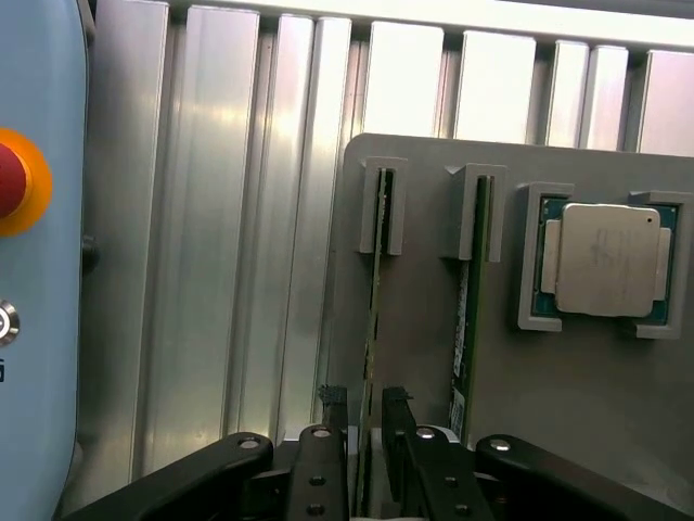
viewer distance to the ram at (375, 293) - 6.2 in.
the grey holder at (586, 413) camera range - 7.1 in.
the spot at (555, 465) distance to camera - 3.5 in.
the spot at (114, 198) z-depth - 7.2 in.
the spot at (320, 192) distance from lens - 7.3 in.
